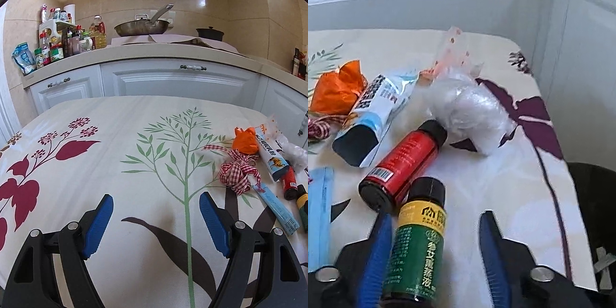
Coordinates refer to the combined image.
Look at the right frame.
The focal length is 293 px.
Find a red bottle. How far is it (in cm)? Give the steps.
Location: (405, 159)
Opposite edges: (388, 153), (417, 174)
Apparent size = √((417 - 388)² + (174 - 153)²) = 36 px
Real size ≈ 2.0 cm
Depth = focal length × real size / apparent size = 293 × 2.0 / 36 = 16.3 cm
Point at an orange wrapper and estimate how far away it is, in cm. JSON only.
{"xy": [338, 88], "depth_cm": 20.2}
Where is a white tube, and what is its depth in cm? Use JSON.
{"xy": [372, 112], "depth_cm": 17.3}
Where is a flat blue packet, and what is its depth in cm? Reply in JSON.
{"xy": [315, 216], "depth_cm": 13.6}
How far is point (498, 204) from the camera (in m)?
0.162
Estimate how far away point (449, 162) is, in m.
0.189
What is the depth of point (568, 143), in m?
0.722
